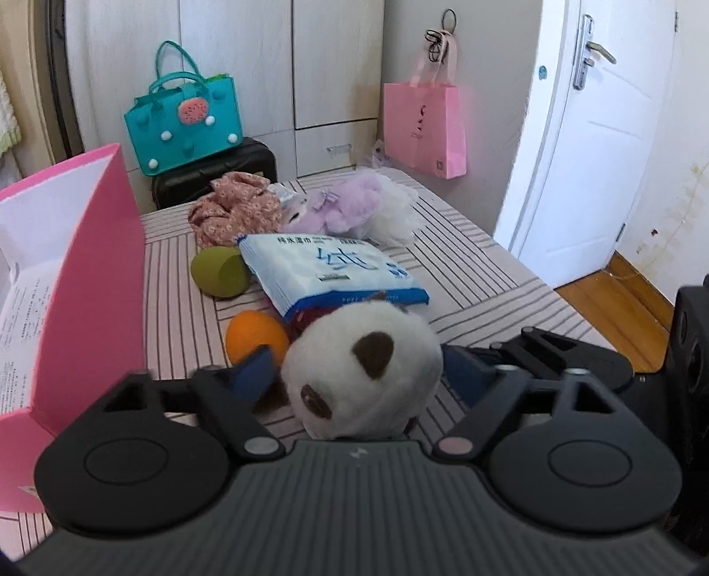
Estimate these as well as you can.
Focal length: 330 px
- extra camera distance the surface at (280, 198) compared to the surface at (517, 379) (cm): 24.8
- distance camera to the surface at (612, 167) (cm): 86.0
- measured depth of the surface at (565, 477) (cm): 4.1
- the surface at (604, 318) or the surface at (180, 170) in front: surface at (180, 170)
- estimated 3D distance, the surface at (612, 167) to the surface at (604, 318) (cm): 62.3
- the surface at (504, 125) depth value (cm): 69.4
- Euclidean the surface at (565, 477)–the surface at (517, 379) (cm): 5.1
